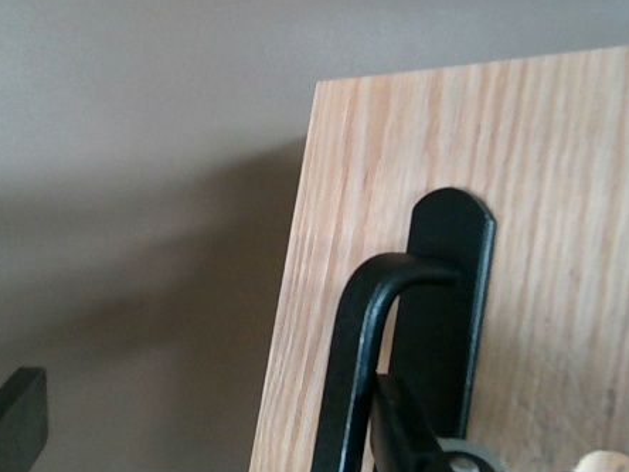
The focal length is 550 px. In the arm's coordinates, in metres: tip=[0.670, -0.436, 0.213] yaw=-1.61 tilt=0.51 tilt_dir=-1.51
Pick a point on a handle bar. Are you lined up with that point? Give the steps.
Handle bar: pixel (353, 380)
Where the gripper would land: (58, 223)
Offset right in the picture ≈ 0.025 m
Offset up in the picture ≈ 0.000 m
Picture right, in the arm's axes = (cos(yaw), sin(yaw)) = (cos(-1.61), sin(-1.61)) = (-0.039, -0.999)
Picture up, in the arm's axes = (-sin(yaw), cos(yaw)) = (0.999, -0.039)
Move = offset right * picture right + offset up * picture up = 0.025 * (-0.039, -0.999) + 0.000 * (0.999, -0.039) = (-0.001, -0.025) m
Goal = tip + move = (0.670, -0.436) + (-0.001, -0.025) = (0.669, -0.461) m
Distance to move = sqrt((-0.001)^2 + (-0.025)^2) = 0.025 m
Lined up (within 0.02 m)? 0.025 >= 0.02, so no
